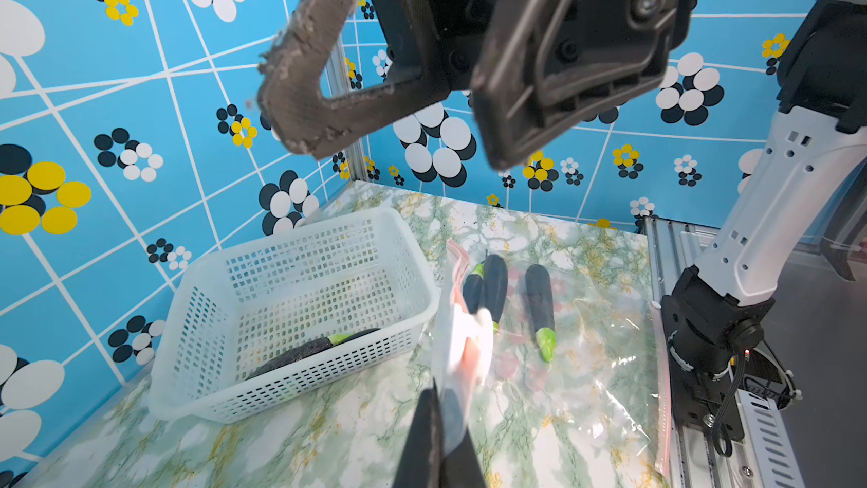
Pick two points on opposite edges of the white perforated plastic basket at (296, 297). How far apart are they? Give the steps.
Real size ≈ 25.8 cm
Edge pixels: (249, 241), (311, 389)
Apparent size = √((311 - 249)² + (389 - 241)²) = 160 px
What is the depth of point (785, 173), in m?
0.314
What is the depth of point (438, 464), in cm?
7.0
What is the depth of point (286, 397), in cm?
46.9
